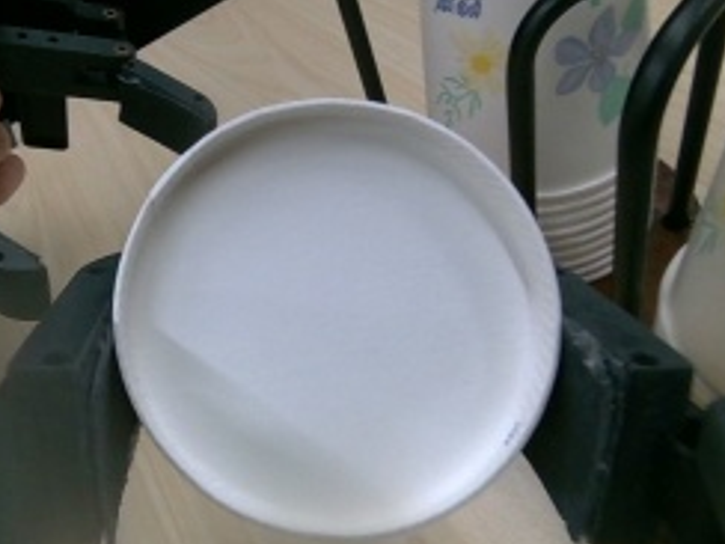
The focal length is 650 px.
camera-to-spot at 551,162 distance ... 0.192 m
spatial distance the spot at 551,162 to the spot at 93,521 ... 0.160 m
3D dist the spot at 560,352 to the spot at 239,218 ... 0.043 m
